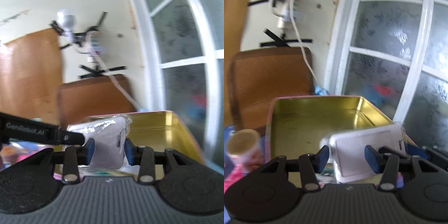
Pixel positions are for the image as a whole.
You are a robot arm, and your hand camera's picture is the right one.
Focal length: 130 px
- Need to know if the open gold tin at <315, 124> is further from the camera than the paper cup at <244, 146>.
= yes
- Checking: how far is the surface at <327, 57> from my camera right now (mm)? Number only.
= 608
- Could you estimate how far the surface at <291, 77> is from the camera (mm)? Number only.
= 483
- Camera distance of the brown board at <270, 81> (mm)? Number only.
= 425
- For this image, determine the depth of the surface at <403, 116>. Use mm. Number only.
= 415
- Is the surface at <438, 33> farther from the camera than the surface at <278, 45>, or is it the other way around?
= surface at <278, 45>
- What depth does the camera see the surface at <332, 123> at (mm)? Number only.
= 401
